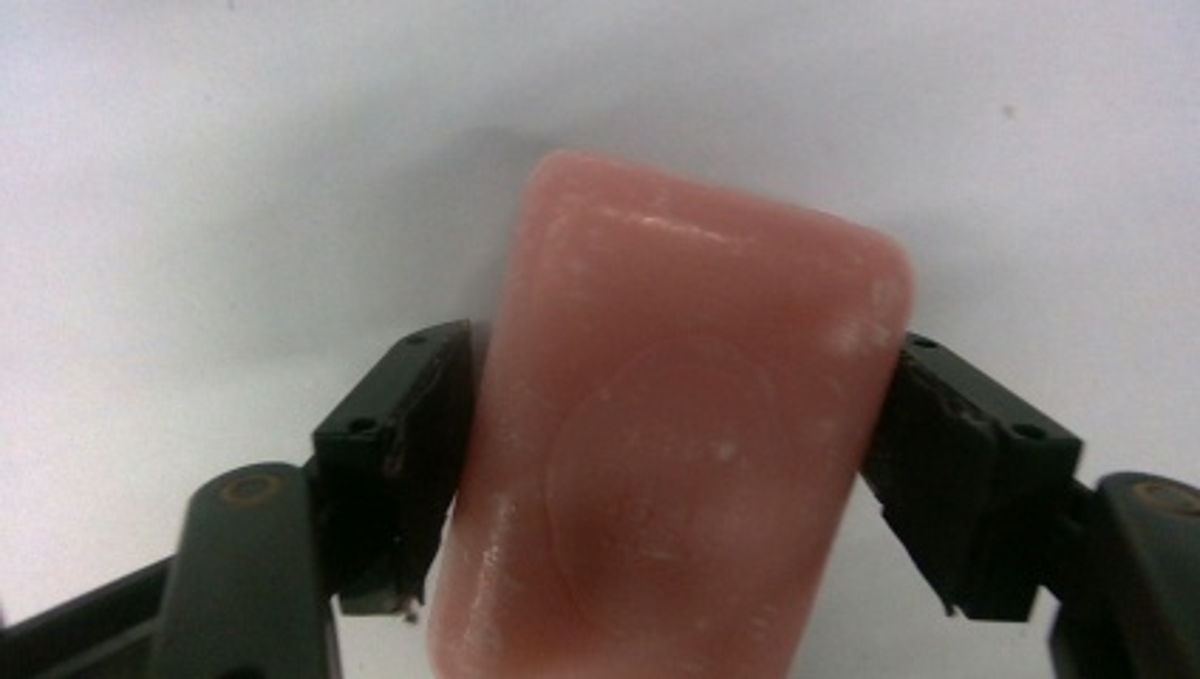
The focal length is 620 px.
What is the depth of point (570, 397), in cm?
6.7
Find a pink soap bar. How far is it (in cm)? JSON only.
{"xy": [703, 321], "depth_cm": 7.3}
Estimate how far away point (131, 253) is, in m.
0.097
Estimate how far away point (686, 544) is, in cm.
7.0
